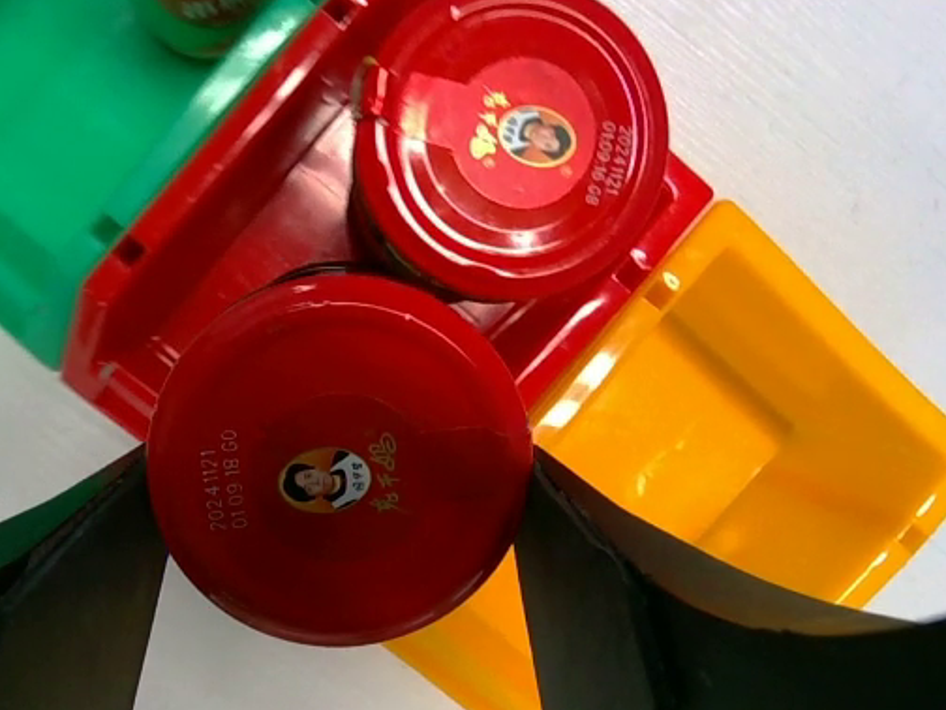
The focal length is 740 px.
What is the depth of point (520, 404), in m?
0.125
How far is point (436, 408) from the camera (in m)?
0.121
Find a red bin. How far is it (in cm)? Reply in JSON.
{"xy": [145, 308], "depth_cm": 23.5}
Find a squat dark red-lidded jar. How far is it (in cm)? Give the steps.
Position in the image: (335, 457)
Edge pixels: (205, 594), (472, 327)
Size in the image = √((472 − 205)² + (594 − 327)²) = 378 px
Physical size ≈ 6.4 cm
Depth = focal length × physical size ÷ size in the image = 740 × 6.4 ÷ 378 = 12.5 cm
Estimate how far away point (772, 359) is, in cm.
25.2
